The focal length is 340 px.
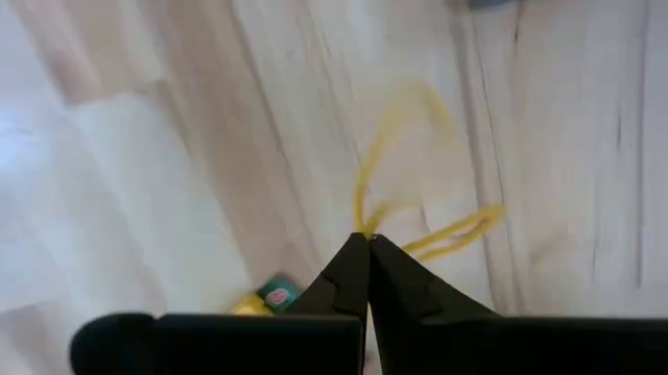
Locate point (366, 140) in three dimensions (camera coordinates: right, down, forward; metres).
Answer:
(0.014, -0.021, 0.145)

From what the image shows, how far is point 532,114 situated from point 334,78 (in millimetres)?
85

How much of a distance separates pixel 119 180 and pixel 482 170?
0.16 metres

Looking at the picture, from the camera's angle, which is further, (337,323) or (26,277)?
(26,277)

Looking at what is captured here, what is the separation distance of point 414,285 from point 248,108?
0.10m

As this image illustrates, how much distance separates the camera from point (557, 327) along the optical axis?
3.3 cm

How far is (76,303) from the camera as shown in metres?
0.17

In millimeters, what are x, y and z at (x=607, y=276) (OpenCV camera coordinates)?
(136, 43, 167)

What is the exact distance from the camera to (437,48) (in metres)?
0.13

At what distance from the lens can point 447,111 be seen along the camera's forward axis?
0.14 meters

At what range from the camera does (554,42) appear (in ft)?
0.44

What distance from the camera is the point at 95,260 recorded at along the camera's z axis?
0.527ft

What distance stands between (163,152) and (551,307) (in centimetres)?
20.2

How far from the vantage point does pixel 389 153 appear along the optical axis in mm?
147

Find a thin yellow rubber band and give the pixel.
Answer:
(361, 190)

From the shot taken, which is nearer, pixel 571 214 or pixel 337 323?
pixel 337 323

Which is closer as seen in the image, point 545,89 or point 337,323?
point 337,323

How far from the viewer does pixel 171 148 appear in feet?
0.47
